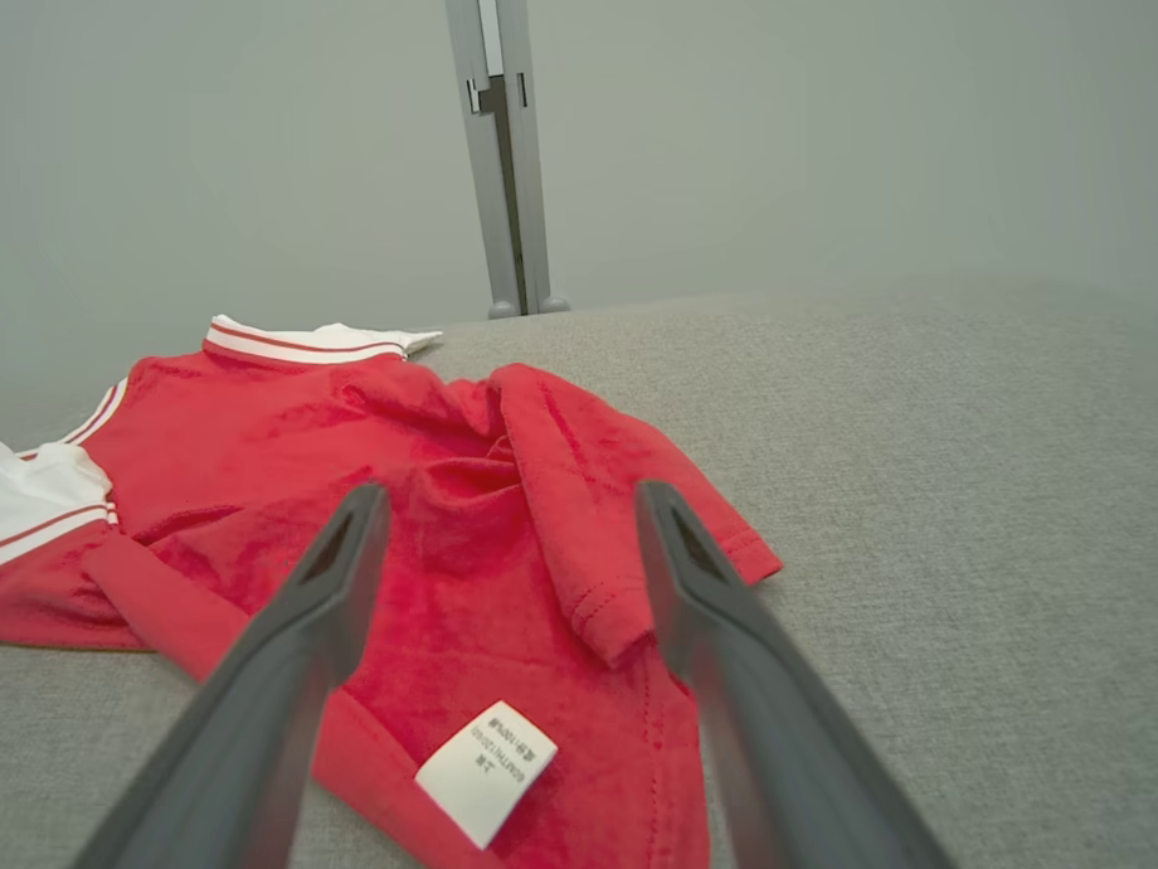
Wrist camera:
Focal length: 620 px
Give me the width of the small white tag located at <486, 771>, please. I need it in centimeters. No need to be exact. approximately 3cm
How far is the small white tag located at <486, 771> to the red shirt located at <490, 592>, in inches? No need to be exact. approximately 2in
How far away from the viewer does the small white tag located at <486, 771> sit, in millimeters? approximately 161mm
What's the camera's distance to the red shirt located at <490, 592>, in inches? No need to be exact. approximately 8in
